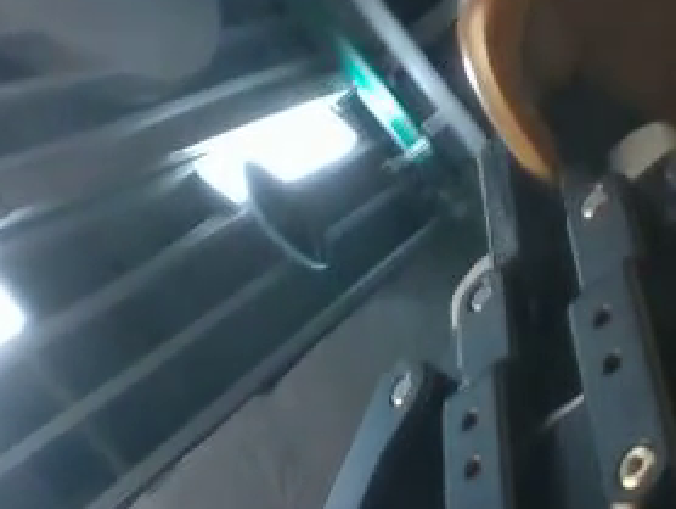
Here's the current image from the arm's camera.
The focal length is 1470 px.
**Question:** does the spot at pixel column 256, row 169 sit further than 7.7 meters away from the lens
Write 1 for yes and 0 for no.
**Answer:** 0

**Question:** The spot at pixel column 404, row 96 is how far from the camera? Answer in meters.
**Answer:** 4.75

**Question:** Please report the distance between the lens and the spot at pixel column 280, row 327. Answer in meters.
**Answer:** 3.58

